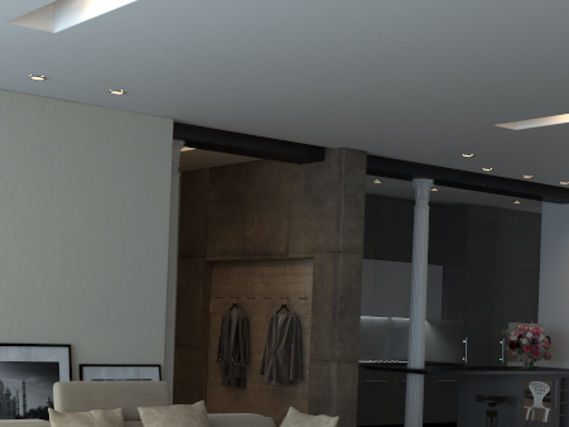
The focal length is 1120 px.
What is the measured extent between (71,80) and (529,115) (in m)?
3.33

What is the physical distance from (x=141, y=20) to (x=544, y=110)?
3238 millimetres

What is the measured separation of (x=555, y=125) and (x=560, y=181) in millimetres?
3328

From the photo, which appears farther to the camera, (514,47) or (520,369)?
(520,369)

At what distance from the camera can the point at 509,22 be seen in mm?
5917

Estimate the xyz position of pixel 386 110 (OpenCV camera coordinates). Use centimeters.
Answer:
(78, -78, 854)

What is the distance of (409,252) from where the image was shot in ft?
47.3

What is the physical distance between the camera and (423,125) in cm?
909

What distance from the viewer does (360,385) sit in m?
13.3

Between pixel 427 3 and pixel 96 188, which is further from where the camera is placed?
pixel 96 188

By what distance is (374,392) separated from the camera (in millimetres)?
13410

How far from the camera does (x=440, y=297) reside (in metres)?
14.7

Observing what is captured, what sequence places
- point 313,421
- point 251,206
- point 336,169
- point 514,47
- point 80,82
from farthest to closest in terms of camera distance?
point 251,206
point 336,169
point 80,82
point 313,421
point 514,47

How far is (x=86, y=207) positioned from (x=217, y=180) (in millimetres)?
3375

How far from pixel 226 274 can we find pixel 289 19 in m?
6.19

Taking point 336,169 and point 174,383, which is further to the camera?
point 174,383

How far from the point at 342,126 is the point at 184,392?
171 inches

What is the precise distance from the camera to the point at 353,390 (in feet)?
33.9

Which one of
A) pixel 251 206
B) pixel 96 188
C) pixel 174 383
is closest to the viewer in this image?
pixel 96 188

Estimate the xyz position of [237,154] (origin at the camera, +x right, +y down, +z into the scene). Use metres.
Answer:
(-0.42, -0.53, 10.55)

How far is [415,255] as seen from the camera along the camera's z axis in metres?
11.5

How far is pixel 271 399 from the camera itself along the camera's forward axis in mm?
11204

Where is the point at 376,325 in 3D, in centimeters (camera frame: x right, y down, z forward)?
(120, 145, 1450)
